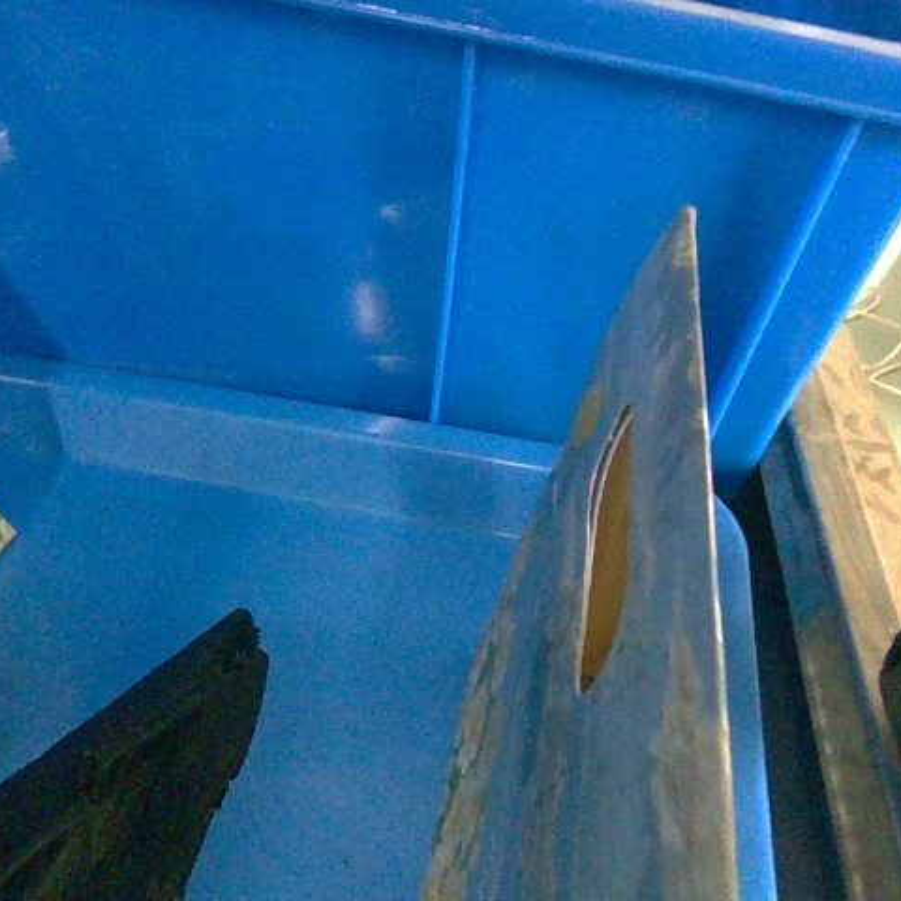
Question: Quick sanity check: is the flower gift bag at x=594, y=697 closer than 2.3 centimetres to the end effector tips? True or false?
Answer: true

